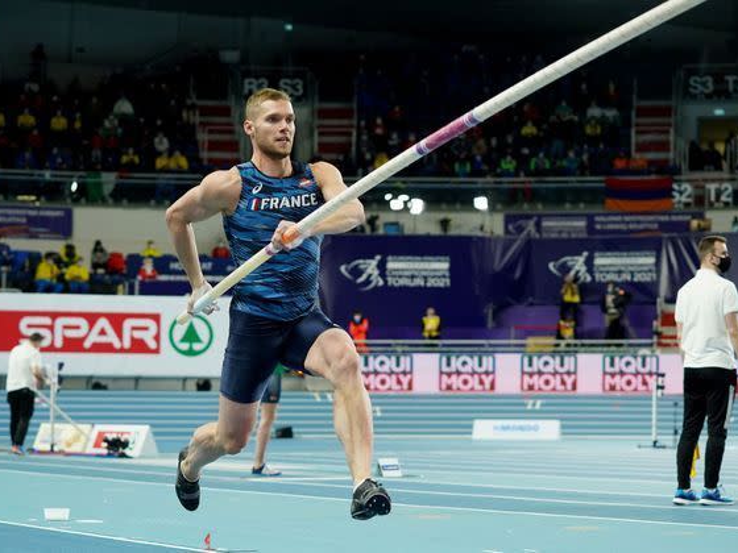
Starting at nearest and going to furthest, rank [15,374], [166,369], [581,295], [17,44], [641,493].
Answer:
[641,493]
[15,374]
[166,369]
[581,295]
[17,44]

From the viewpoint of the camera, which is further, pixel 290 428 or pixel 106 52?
pixel 106 52

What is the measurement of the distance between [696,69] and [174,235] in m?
30.0

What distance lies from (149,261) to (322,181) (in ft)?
71.6

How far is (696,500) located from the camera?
9.62 m

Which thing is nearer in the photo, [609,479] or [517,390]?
[609,479]

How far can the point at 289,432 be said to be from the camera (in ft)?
65.8

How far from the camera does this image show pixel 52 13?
1392 inches

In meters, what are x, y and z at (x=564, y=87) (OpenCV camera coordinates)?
(4.73, -4.57, 35.21)

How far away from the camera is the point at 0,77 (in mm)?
34165

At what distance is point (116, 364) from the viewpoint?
2458cm

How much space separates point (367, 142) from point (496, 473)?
2033 cm

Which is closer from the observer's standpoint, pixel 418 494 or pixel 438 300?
pixel 418 494

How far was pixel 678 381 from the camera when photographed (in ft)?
81.6

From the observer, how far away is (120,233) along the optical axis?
1174 inches

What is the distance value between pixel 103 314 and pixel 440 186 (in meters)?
8.49

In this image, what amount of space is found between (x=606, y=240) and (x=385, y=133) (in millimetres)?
7028

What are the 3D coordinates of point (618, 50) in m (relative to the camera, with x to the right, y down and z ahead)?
(6.19, -5.60, 36.14)

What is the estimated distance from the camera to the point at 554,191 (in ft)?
99.0

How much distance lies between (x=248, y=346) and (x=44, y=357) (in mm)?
18036

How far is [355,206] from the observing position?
6208 millimetres

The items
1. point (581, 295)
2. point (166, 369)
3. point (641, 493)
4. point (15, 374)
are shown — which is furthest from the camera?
point (581, 295)

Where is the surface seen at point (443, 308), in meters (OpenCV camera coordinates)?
(1.49, 0.64, 29.11)
